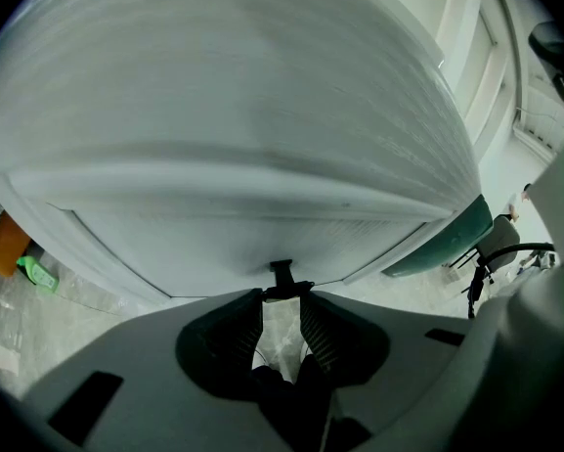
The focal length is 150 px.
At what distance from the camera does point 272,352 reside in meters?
0.432

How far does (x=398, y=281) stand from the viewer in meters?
0.798

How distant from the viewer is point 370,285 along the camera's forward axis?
736 mm

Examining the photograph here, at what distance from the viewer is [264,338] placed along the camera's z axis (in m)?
0.458
